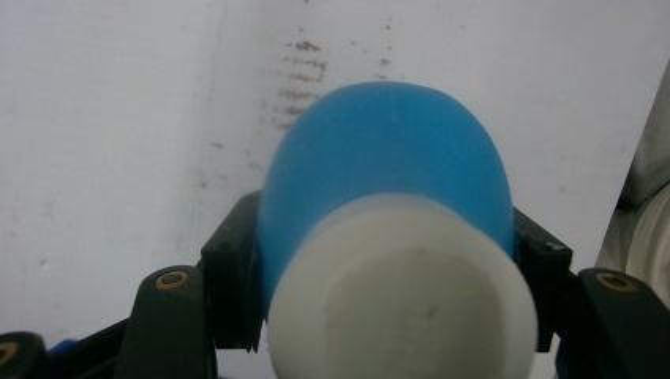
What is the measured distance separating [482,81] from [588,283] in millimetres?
194

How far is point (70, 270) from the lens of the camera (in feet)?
0.882

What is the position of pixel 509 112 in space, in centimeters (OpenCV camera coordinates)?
(11.9, -5.3, 23.4)

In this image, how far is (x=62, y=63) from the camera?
246 millimetres

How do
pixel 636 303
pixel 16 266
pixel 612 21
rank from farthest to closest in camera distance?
pixel 16 266, pixel 612 21, pixel 636 303

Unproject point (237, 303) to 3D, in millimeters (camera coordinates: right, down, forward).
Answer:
(-21, 25, 75)

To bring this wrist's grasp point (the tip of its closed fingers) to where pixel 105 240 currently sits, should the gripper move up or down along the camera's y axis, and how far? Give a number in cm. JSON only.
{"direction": "down", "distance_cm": 3.2}

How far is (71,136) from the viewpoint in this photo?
0.253 metres

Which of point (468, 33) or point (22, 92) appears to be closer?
point (468, 33)

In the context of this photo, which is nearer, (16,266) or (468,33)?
(468,33)

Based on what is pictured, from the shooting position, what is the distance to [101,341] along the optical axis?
2.59 inches

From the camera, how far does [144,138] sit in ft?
0.821

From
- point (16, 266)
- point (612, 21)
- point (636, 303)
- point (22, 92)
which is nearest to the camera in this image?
point (636, 303)

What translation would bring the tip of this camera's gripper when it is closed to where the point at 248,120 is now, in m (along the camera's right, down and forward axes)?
(-0.071, -0.057, 0.131)

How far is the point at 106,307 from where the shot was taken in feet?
0.890

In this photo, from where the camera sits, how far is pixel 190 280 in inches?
2.73

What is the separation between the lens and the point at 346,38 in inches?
9.16

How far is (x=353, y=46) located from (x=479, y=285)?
21.0 centimetres

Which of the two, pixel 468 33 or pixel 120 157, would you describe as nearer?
pixel 468 33

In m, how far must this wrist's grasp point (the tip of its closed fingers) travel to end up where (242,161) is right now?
0.158

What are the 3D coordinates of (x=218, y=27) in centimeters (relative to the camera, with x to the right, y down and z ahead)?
(-8.1, -11.3, 23.7)

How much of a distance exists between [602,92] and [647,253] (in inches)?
8.89

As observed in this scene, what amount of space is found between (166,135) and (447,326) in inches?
9.72

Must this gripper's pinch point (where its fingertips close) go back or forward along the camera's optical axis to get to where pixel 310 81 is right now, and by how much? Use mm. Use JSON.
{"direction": "forward", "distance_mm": 125}

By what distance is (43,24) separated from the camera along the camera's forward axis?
0.797 feet

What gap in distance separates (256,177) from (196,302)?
0.629ft

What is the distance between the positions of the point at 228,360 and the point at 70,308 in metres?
0.135
